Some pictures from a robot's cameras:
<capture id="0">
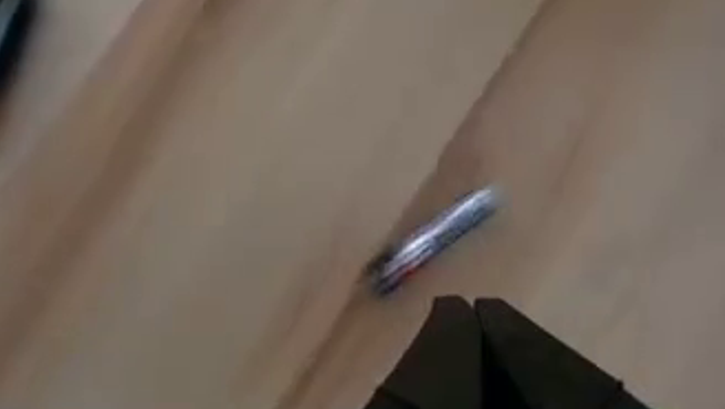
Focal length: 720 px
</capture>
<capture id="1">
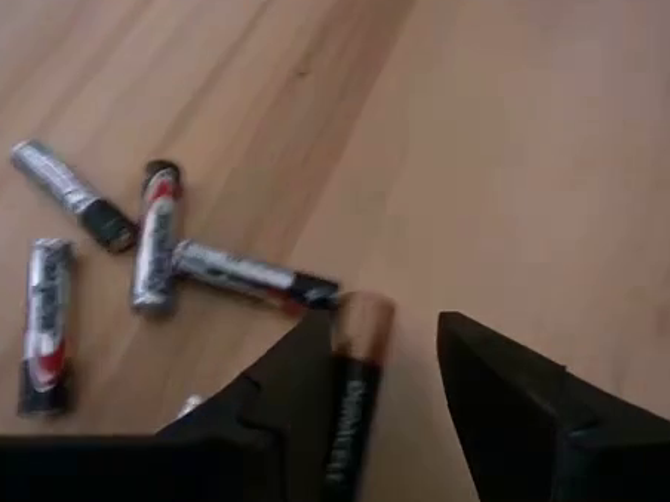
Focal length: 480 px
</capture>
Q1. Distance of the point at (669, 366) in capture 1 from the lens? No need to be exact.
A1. 123 mm

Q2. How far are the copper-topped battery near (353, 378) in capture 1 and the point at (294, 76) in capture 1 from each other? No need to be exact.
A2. 106 mm

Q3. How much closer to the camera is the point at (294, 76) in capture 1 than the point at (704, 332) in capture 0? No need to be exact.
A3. 50 mm

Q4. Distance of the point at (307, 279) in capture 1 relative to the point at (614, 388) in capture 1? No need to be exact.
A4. 83 mm

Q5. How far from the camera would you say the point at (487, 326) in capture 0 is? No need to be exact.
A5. 93 mm

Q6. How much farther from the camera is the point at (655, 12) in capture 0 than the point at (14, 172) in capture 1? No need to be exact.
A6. 73 mm

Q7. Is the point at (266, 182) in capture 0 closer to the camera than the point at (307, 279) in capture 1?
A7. no

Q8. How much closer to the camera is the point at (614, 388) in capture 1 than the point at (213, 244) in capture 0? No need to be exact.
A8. 77 mm

